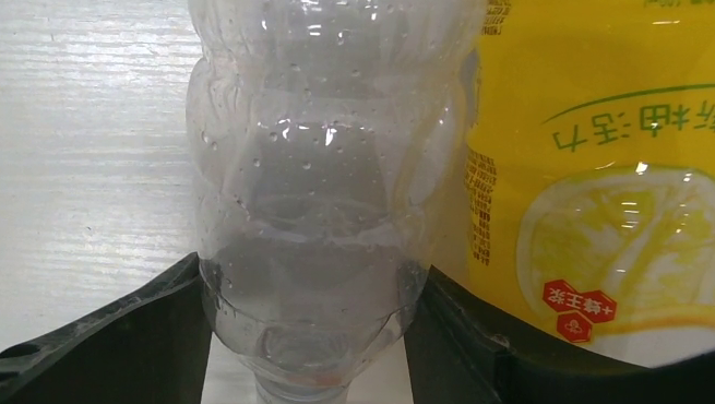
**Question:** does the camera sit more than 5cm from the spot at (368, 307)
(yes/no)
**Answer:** Yes

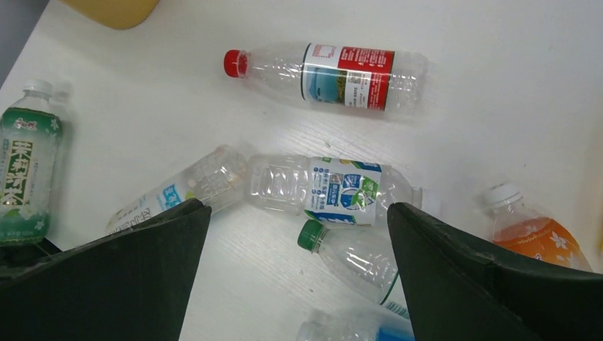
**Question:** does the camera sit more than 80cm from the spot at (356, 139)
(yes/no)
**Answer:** No

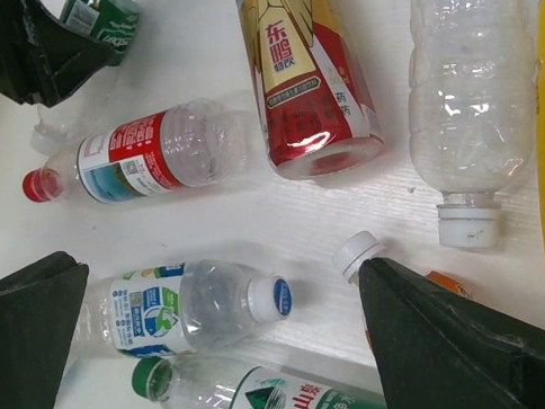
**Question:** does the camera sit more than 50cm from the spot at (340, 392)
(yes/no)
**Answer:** No

